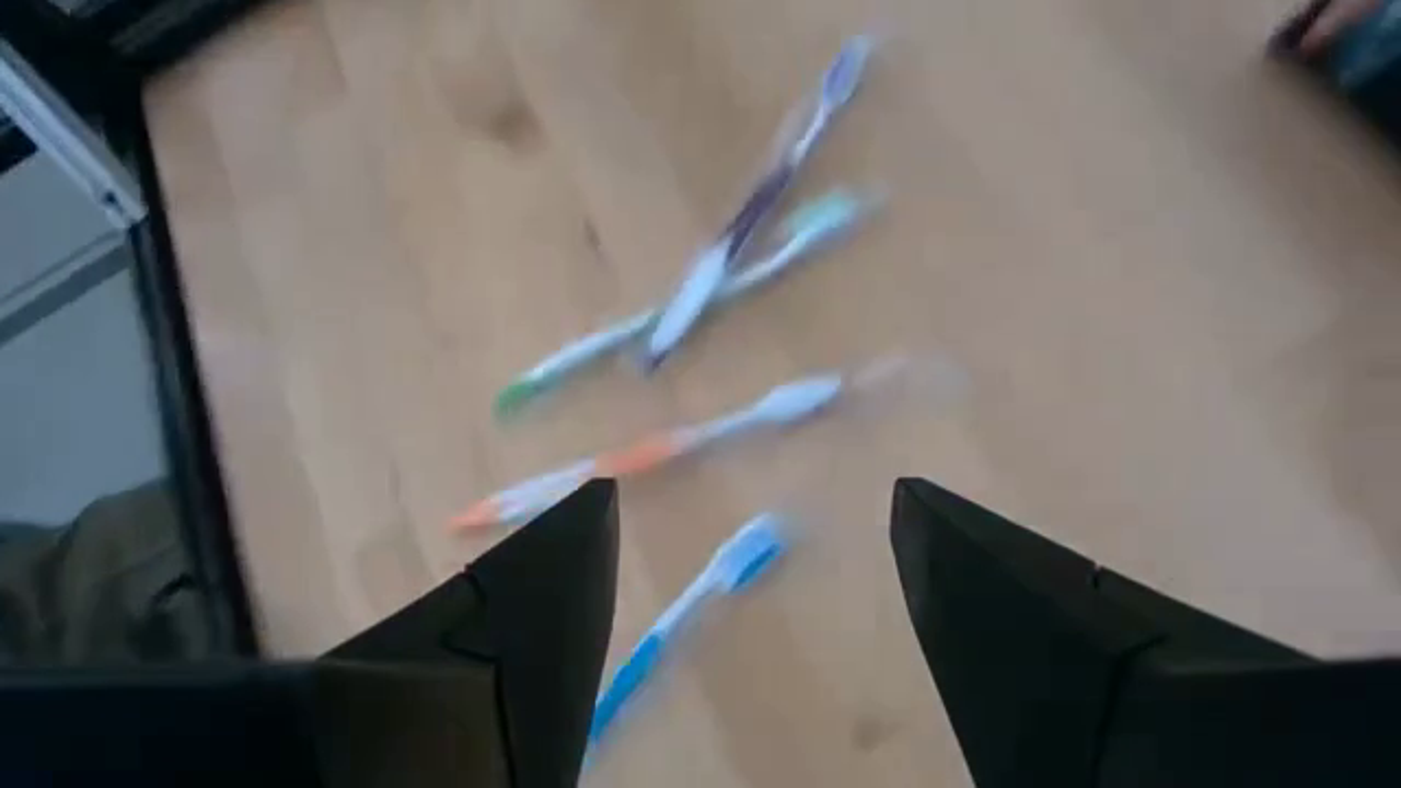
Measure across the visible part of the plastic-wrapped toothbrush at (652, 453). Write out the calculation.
Physical size ≈ 21.5 cm
Endpoints: (452, 526), (909, 361)
Size in the image = √((909 − 452)² + (526 − 361)²) = 486 px
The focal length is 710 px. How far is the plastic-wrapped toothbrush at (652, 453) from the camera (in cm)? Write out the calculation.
Distance = focal length × physical size / size in the image = 710 × 21.5 / 486 = 31.4 cm
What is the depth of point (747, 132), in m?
0.344
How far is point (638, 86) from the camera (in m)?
0.368
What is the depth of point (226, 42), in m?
0.463
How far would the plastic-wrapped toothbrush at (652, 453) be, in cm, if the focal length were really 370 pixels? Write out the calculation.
Distance = focal length × physical size / size in the image = 370 × 21.5 / 486 = 16.4 cm
